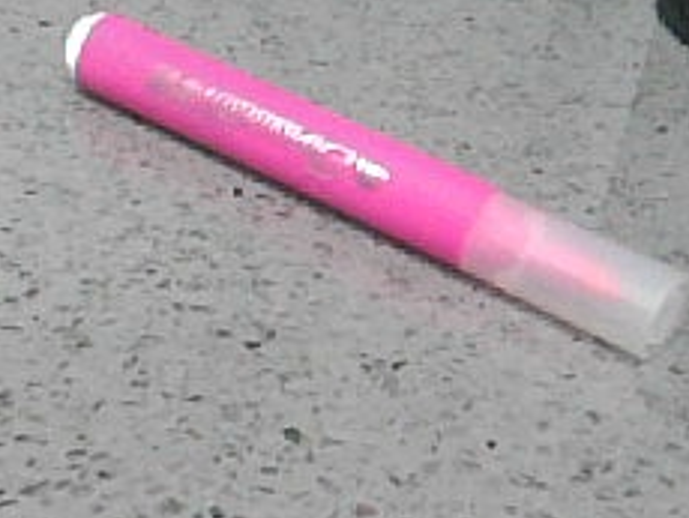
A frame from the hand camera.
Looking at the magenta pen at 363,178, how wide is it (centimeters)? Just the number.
1.6
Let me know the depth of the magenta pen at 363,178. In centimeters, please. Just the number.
26.1
